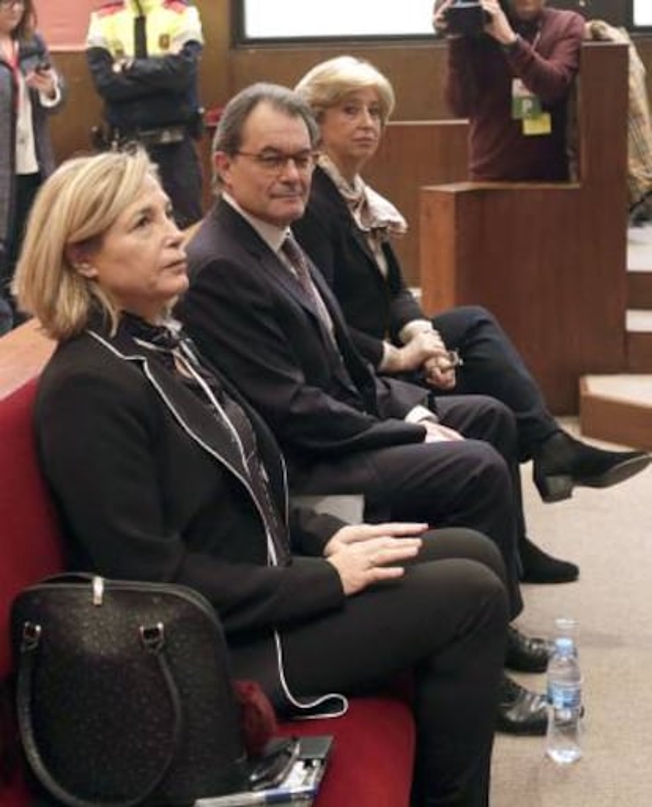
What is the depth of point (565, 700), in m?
4.24
